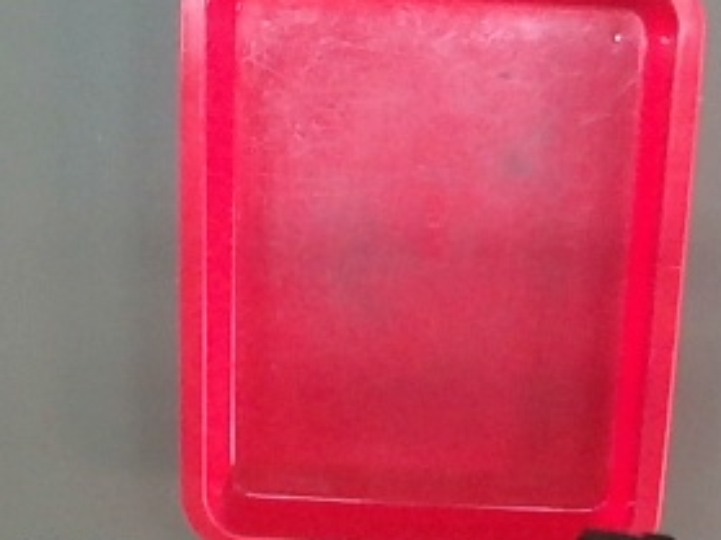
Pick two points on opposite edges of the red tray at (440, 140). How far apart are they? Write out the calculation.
Actual size ~ 26.4 cm
Edge pixels: (182, 246), (680, 267)
Size in the image = sqrt((680 - 182)**2 + (267 - 246)**2) = 498 px
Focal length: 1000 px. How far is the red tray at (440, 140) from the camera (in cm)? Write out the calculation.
Distance from the camera = focal length * actual size / size in the image = 1000 * 26.4 / 498 = 53.0 cm
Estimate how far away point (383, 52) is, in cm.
53.5
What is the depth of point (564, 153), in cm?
54.2
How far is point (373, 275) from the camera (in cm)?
55.6
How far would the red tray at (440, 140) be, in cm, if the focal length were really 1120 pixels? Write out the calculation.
Distance from the camera = focal length * actual size / size in the image = 1120 * 26.4 / 498 = 59.4 cm
